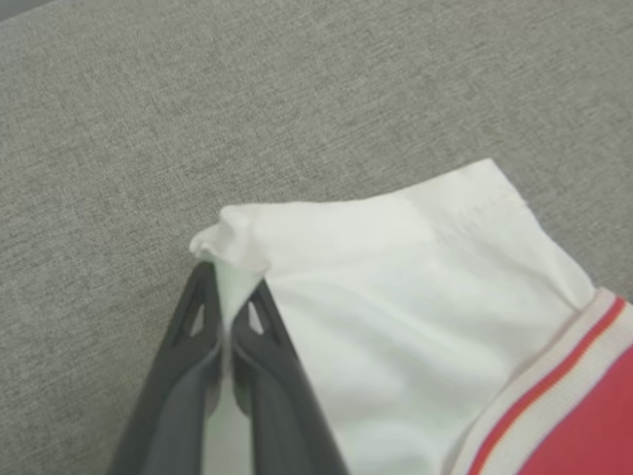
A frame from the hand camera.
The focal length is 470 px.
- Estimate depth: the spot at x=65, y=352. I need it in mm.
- About 124 millimetres.
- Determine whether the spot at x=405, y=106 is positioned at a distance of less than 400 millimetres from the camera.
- Yes.
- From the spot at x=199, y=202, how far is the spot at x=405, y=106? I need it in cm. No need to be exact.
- About 8 centimetres.
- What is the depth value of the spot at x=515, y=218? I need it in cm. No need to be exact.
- About 16 centimetres.
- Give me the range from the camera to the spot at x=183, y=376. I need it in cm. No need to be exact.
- About 7 centimetres.
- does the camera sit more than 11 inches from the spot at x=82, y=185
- No.
